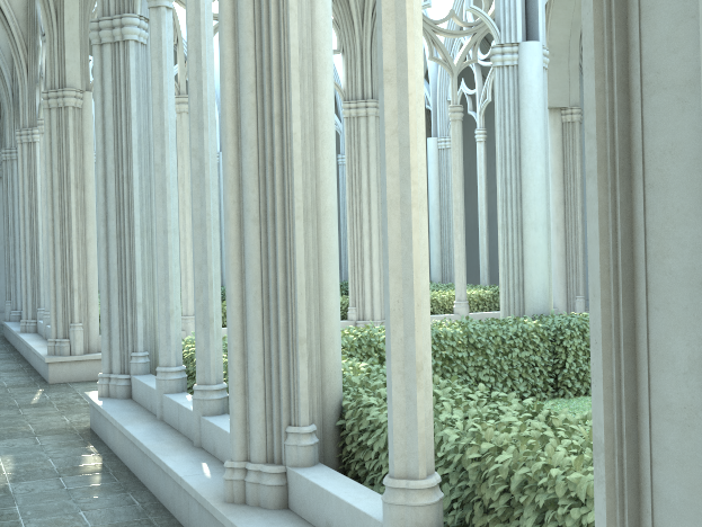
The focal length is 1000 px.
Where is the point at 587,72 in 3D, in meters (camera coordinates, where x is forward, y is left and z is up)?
(2.44, -0.58, 0.47)

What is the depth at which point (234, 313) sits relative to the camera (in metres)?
5.60

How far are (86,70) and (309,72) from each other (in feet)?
31.3

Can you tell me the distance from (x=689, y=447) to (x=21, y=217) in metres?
17.5

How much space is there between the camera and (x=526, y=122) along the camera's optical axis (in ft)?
37.5

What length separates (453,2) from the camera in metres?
20.7

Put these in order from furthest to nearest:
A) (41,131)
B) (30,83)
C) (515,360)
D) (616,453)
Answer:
(30,83), (41,131), (515,360), (616,453)

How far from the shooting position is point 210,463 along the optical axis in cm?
667

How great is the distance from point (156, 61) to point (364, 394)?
156 inches

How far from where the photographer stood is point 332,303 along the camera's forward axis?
574 cm

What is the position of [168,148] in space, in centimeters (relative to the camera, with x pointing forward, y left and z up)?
(837, 153, 97)

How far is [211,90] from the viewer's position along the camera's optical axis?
725 centimetres

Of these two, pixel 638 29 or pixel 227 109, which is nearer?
pixel 638 29

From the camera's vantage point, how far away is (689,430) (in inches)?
89.2

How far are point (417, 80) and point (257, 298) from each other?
1847 mm

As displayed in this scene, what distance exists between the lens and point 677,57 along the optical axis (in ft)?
7.40

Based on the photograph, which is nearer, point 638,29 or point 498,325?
point 638,29

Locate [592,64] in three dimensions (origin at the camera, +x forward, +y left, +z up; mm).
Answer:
(2418, -587, 484)

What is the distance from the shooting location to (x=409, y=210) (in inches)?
162

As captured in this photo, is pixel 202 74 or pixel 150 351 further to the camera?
pixel 150 351

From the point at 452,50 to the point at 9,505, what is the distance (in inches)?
626

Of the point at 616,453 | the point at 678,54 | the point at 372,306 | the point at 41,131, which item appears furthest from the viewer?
the point at 41,131

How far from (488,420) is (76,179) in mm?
10177
